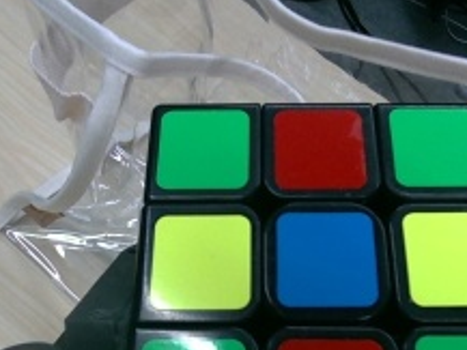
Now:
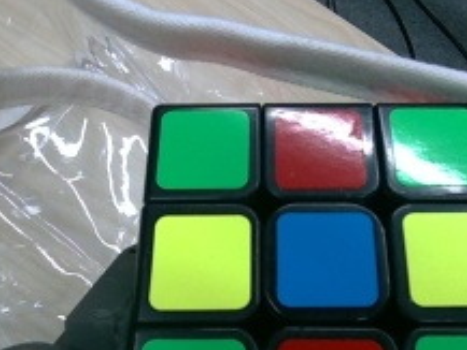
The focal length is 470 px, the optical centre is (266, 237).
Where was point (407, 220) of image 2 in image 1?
moved
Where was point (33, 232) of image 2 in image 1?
hidden
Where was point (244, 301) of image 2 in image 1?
moved
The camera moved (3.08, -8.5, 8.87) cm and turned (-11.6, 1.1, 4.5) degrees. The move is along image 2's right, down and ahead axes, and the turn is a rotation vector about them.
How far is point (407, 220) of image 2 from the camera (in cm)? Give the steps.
Match in image 1: it moved, so can't triangulate
Depth ≈ 7.1 cm
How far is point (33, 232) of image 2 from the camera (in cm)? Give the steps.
Match in image 1: hidden, so can't triangulate
Depth ≈ 24.8 cm
